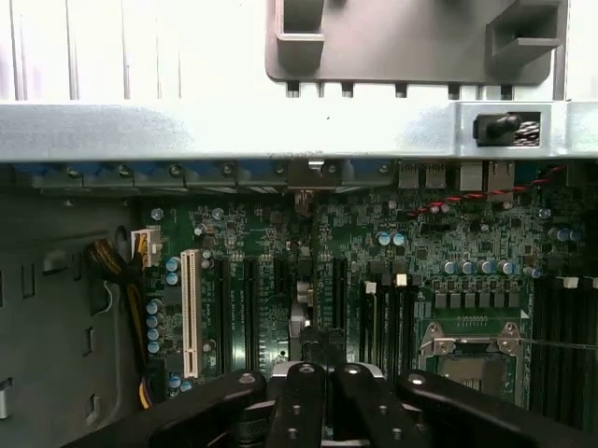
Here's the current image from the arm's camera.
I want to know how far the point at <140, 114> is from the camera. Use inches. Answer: Approx. 4.0 inches.
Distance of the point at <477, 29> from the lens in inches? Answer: Approx. 10.4 inches.
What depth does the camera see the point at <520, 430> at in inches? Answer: Approx. 3.1 inches.
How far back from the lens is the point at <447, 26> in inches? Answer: Approx. 10.4 inches.
